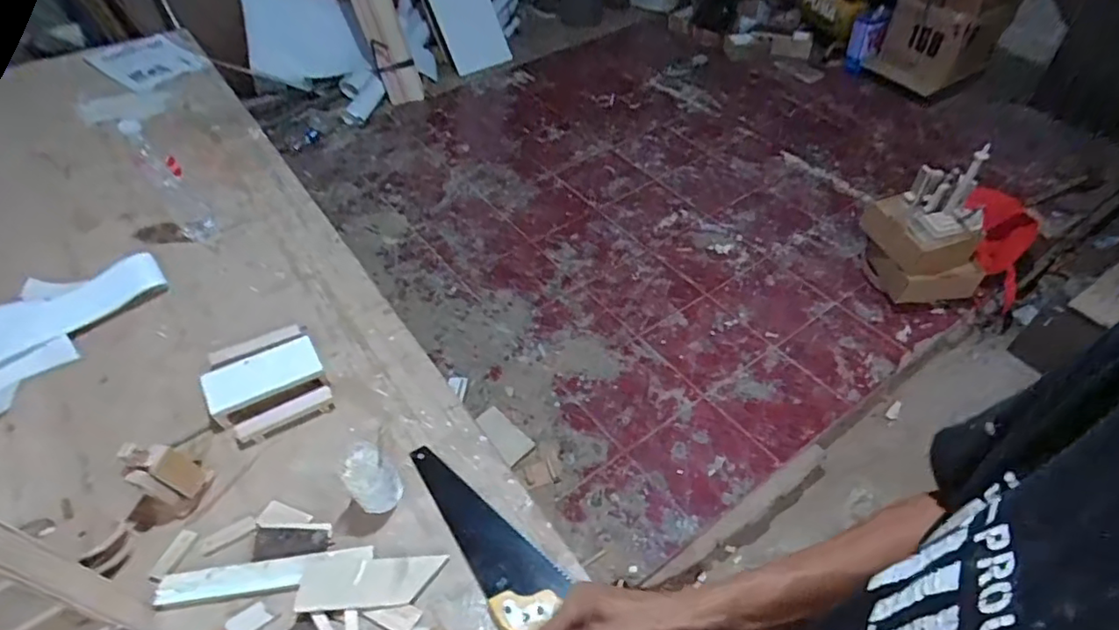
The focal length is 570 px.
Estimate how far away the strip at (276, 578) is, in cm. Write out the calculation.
Endpoints: (154, 589), (370, 557)
Real size ≈ 28.0 cm
Size in pixels = √((370 − 154)² + (589 − 557)²) = 218 px
Depth = focal length × real size / size in pixels = 570 × 28.0 / 218 = 73.2 cm
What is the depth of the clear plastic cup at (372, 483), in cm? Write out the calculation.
Endpoints: (349, 453), (394, 509)
Real size ≈ 10.0 cm
Size in pixels = √((394 − 349)² + (509 − 453)²) = 72 px
Depth = focal length × real size / size in pixels = 570 × 10.0 / 72 = 79.2 cm
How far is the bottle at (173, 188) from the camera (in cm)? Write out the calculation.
Endpoints: (122, 120), (193, 242)
Real size ≈ 27.4 cm
Size in pixels = √((193 − 122)² + (242 − 120)²) = 141 px
Depth = focal length × real size / size in pixels = 570 × 27.4 / 141 = 110.8 cm
